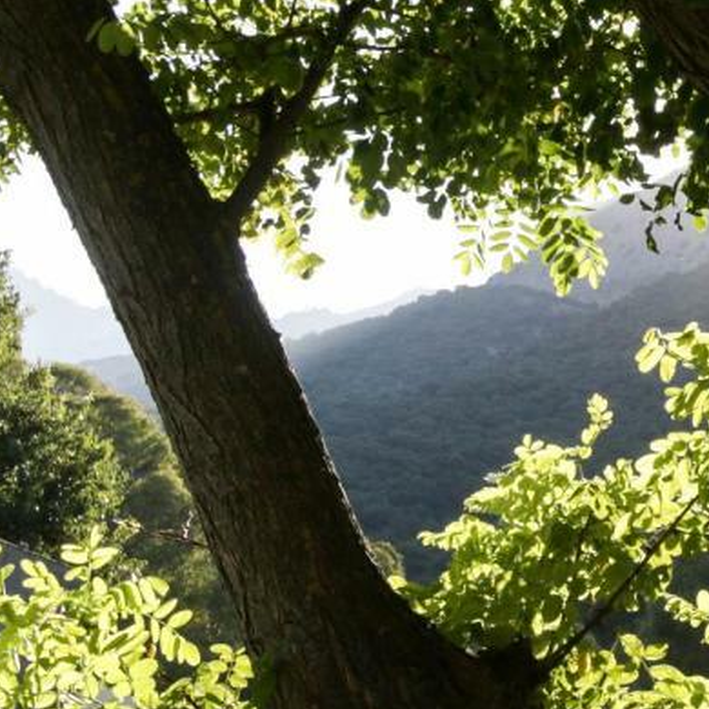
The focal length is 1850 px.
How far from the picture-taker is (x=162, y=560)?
3263 centimetres

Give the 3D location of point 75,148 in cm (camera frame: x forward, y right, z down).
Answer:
(348, -52, -39)

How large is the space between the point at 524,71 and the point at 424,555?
3679 cm

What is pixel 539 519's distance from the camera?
158 inches

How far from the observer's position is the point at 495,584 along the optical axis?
3763 mm

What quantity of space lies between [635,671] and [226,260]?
4.56 ft

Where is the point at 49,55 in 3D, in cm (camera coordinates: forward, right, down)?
(355, -58, -57)

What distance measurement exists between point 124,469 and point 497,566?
3316 centimetres

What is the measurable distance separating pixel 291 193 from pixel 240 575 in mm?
2589

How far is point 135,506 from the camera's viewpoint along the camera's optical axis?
37506mm

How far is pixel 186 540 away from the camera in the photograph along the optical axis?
358 centimetres

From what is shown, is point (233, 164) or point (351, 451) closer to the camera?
point (233, 164)

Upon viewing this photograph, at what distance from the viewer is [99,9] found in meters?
3.63

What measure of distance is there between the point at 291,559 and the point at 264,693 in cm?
24

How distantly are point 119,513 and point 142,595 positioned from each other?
84.6 ft

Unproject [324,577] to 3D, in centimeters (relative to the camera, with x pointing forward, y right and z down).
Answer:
(318, -5, 38)

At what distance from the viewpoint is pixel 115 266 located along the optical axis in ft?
11.1

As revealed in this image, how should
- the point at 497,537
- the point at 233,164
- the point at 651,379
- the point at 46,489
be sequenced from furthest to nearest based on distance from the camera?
the point at 651,379 > the point at 46,489 > the point at 233,164 > the point at 497,537

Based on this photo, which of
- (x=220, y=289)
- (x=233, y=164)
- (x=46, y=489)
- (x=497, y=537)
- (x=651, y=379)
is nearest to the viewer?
(x=220, y=289)

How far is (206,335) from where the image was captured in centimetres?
333

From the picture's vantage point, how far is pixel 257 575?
320 cm

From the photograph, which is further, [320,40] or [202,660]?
[320,40]

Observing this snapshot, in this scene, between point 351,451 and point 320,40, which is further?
point 351,451
